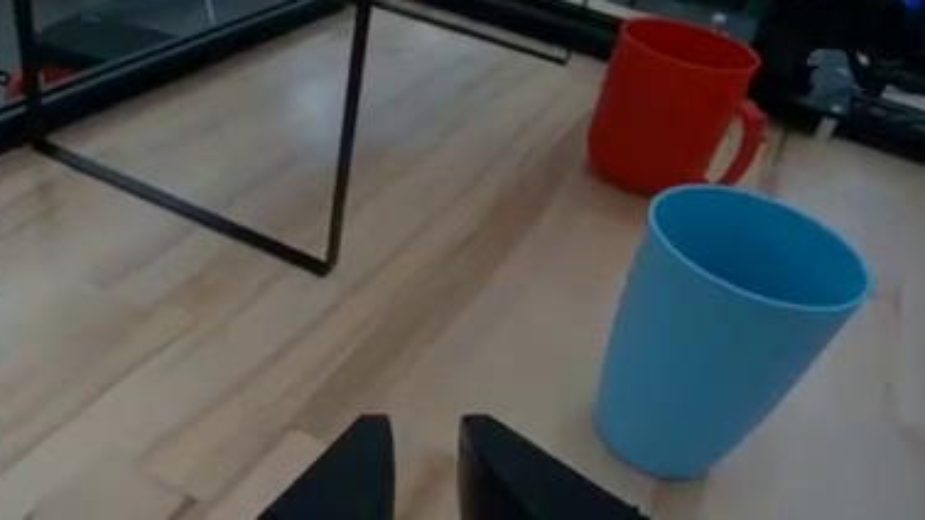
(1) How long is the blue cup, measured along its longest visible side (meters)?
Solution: 0.113 m.
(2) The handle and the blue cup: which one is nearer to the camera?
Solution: The blue cup.
